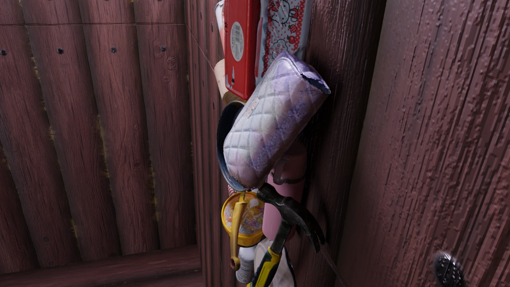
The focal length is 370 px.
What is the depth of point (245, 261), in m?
1.029
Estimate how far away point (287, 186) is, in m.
0.615
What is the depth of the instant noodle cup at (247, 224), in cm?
90.0
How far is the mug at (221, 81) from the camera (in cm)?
98.5
